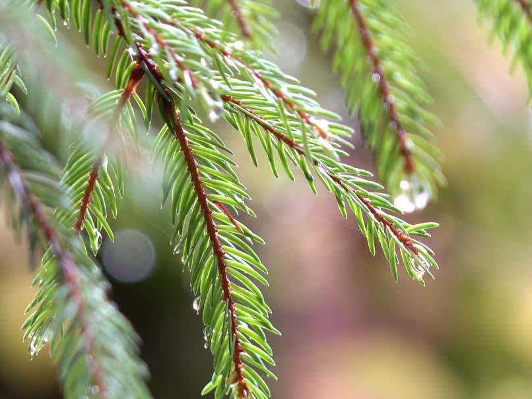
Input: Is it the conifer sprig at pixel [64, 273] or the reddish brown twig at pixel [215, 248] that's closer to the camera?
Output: conifer sprig
